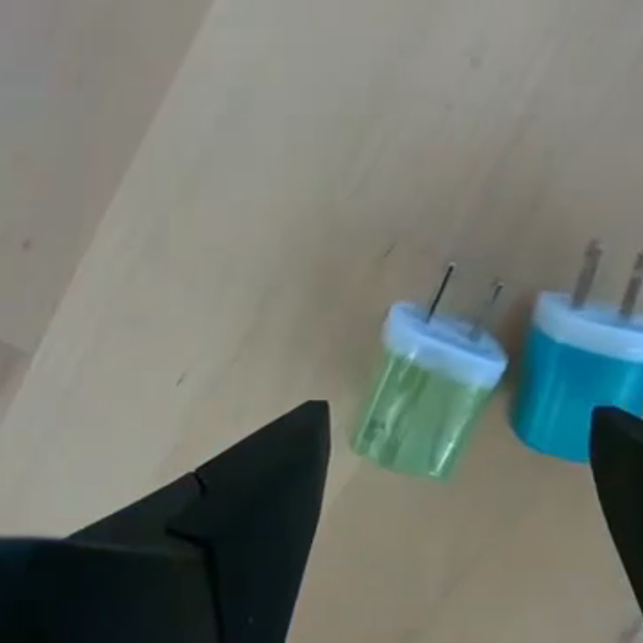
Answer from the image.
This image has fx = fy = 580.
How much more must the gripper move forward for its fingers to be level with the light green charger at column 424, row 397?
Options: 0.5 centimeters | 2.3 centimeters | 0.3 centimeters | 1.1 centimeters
2.3 centimeters

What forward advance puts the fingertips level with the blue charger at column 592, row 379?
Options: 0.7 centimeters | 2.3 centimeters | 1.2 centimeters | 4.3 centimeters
2.3 centimeters

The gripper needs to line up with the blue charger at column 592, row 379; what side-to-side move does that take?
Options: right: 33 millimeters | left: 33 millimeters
right: 33 millimeters

